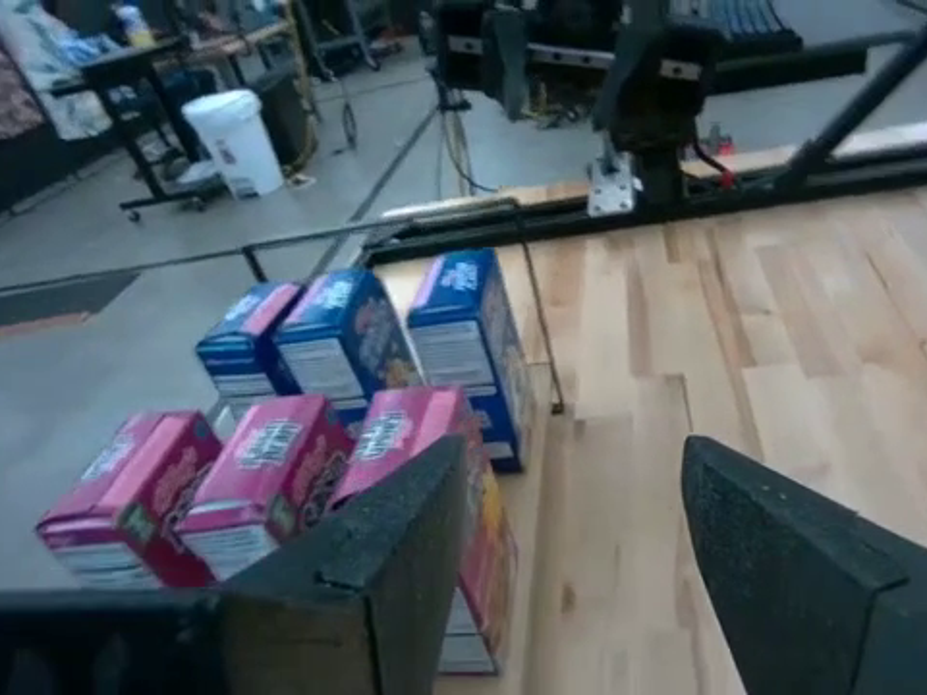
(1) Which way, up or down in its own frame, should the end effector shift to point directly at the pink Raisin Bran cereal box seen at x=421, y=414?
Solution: down
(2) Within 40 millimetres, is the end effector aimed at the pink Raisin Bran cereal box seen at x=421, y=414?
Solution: no
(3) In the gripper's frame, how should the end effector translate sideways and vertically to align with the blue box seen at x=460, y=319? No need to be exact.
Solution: 42 millimetres left, 40 millimetres down
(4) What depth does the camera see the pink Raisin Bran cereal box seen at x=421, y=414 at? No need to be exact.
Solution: about 262 millimetres
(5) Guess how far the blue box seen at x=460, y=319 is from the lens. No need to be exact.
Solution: about 327 millimetres
